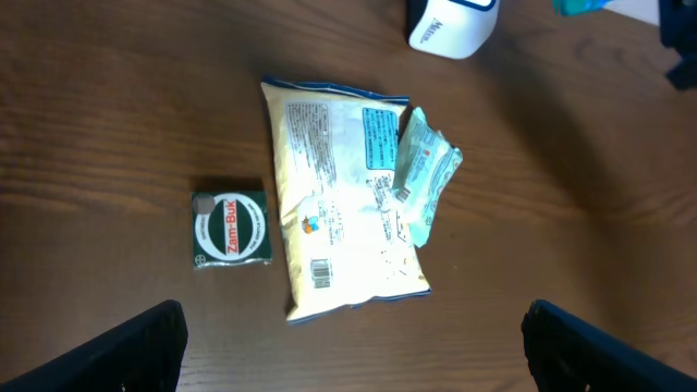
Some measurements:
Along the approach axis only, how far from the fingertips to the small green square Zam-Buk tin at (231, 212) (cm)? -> 18.7 cm
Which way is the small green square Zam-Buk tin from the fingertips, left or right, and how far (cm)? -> 10.0 cm left
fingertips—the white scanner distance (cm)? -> 37.7 cm
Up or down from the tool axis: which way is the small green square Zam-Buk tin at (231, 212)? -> down
